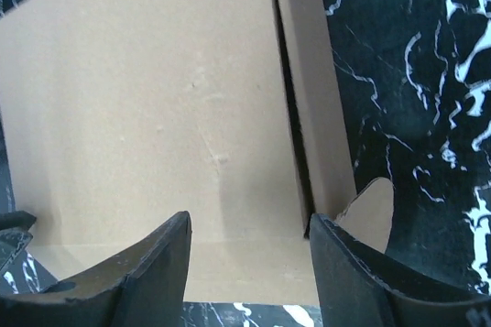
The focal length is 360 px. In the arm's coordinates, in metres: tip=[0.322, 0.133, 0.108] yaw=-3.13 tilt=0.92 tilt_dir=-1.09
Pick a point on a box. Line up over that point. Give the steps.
Box: at (147, 73)
Going straight down, the gripper lands at: (275, 210)
Gap right in the picture ≈ -0.081 m
Gap up in the picture ≈ 0.072 m
Picture right, in the arm's axes = (cos(yaw), sin(yaw)) = (cos(-3.13), sin(-3.13)) = (-1.000, -0.012)
Picture up, in the arm's axes = (-sin(yaw), cos(yaw)) = (0.012, -1.000)
Move = gap right * picture right + gap up * picture up = -0.081 * (-1.000, -0.012) + 0.072 * (0.012, -1.000) = (0.082, -0.071) m
Goal = tip + move = (0.322, 0.133) + (0.082, -0.071) = (0.404, 0.062) m
Length of the move = sqrt(0.082^2 + (-0.071)^2) = 0.108 m
Lined up already (within 0.02 m)? 0.108 >= 0.02, so no
